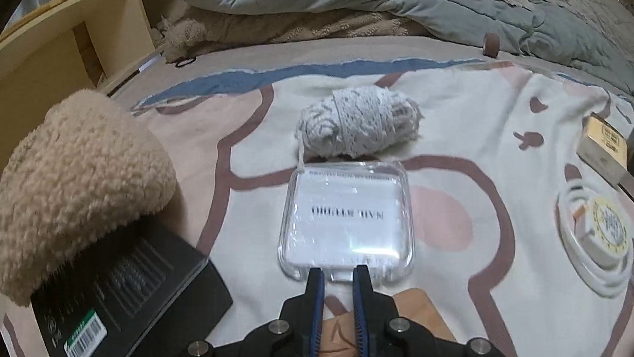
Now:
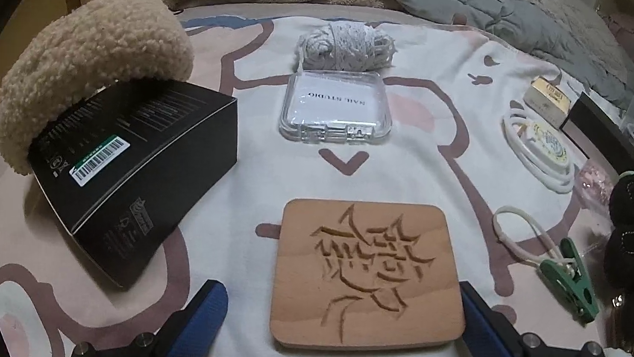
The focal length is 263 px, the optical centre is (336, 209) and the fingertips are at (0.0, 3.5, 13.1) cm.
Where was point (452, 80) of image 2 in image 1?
[495, 151]
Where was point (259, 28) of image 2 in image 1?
[259, 97]
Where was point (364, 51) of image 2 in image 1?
[380, 127]
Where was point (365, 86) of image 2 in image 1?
[384, 182]
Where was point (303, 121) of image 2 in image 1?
[305, 257]
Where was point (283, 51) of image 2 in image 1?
[285, 130]
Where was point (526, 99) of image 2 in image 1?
[580, 153]
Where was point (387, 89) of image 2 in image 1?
[412, 185]
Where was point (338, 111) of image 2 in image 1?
[349, 235]
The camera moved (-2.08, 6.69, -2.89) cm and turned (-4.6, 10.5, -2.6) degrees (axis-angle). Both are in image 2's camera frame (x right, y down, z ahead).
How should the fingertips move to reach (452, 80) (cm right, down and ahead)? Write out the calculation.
Same point in image 1: (495, 151)
Lens distortion: too large to triangulate
Estimated depth ≈ 20.3 cm
Right of the camera ≈ 10.6 cm
Down from the camera ≈ -11.8 cm
From the fingertips = (right, down, depth) - fingertips = (10.6, -11.8, 20.3) - (0.0, 3.5, 13.1) = (10.6, -15.3, 7.2) cm
Between the fingers? no
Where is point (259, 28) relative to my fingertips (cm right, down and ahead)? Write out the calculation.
Same point in image 1: (259, 97)
Lens distortion: too large to triangulate
Estimated depth ≈ 21.4 cm
Right of the camera ≈ -7.8 cm
Down from the camera ≈ -18.5 cm
From the fingertips = (right, down, depth) - fingertips = (-7.8, -18.5, 21.4) - (0.0, 3.5, 13.1) = (-7.8, -22.0, 8.3) cm
Between the fingers? no
